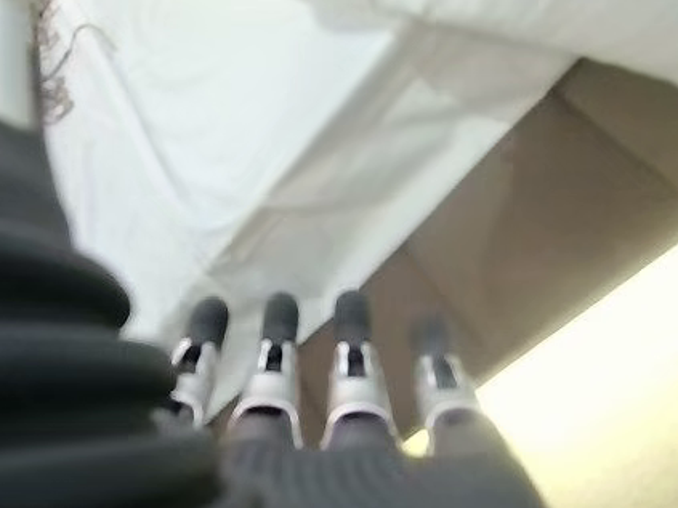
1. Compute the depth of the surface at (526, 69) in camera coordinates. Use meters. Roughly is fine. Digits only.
0.46
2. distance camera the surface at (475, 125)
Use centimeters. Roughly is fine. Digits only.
49
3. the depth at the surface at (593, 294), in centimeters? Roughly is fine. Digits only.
46
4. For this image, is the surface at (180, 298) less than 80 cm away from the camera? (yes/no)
Yes.
